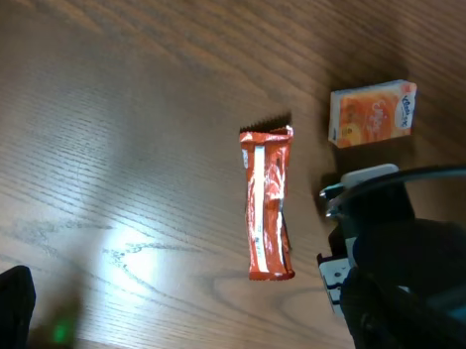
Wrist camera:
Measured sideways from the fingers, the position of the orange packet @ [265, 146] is 7.7 centimeters to the right.
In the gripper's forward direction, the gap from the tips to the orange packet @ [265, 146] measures 22.3 centimeters.
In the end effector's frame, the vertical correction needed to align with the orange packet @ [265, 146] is 4.4 centimeters down.
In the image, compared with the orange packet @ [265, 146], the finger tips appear lower.
